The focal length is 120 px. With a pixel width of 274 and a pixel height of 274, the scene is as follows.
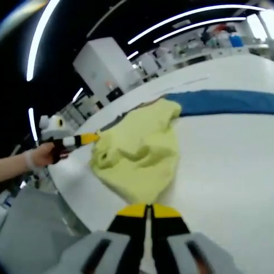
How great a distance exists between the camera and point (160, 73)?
2.23 meters

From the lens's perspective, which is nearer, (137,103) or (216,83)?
(216,83)

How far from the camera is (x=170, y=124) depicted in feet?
0.85

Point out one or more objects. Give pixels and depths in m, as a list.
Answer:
- shirt [141,148]: 0.218 m
- blue sleeve [238,102]: 0.177 m

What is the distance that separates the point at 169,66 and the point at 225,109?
2.38m

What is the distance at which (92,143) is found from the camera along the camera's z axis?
0.52 meters

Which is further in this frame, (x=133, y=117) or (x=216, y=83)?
(x=133, y=117)

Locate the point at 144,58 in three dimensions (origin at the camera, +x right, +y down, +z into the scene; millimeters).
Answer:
(130, -1700, 2182)

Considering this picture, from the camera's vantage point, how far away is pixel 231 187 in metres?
0.09

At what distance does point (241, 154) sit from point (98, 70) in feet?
10.90

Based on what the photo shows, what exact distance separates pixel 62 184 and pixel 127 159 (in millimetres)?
358

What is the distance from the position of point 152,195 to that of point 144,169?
5.3 centimetres

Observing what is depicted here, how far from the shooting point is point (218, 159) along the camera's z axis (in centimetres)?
12.7

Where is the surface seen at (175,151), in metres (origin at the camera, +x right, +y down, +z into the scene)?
(0.059, 0.022, 0.175)

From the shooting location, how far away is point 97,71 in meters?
2.69

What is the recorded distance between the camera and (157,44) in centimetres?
497.5

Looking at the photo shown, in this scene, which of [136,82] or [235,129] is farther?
[136,82]

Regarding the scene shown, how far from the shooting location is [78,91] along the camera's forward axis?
5142 millimetres
